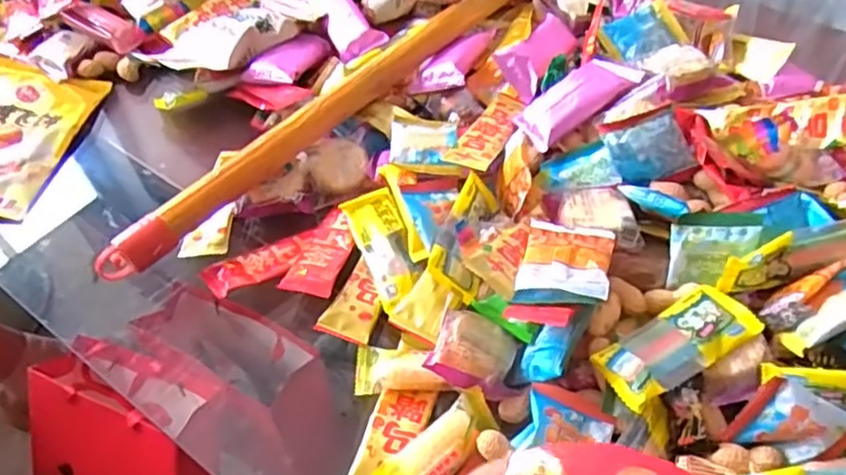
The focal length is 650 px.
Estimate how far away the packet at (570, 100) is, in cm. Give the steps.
Endpoints: (533, 147), (639, 69)
Actual span ≈ 9.3 cm
Apparent span = √((639 − 533)² + (147 − 69)²) = 132 px
Distance = focal length × actual span ÷ apparent span = 650 × 9.3 ÷ 132 = 45.8 cm
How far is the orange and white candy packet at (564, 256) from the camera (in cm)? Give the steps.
Endpoints: (521, 261), (610, 261)
Actual span ≈ 5.1 cm
Apparent span = 610 − 521 = 89 px
Distance = focal length × actual span ÷ apparent span = 650 × 5.1 ÷ 89 = 37.2 cm
